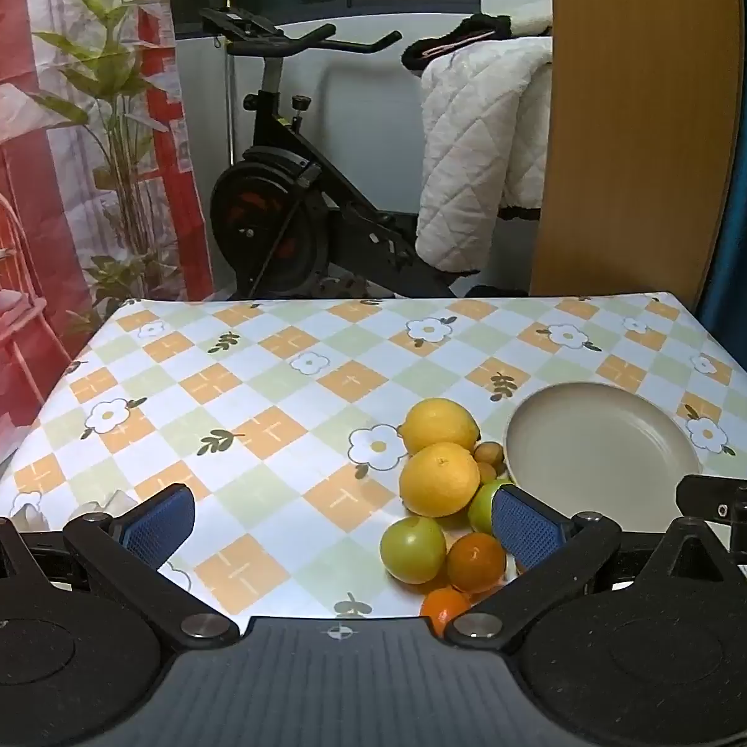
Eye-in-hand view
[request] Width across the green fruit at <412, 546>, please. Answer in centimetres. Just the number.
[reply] 4.5
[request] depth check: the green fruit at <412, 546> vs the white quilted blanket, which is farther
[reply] white quilted blanket
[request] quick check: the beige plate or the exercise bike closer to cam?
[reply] beige plate
